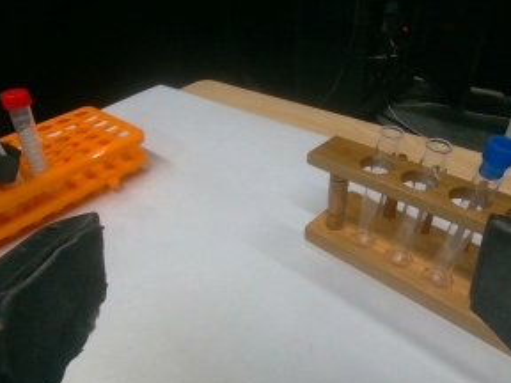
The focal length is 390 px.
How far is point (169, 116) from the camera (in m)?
0.549
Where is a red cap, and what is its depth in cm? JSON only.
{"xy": [15, 96], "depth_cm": 30.6}
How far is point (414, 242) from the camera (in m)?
0.295
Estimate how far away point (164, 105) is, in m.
0.581
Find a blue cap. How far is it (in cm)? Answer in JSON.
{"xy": [503, 149], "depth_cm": 19.5}
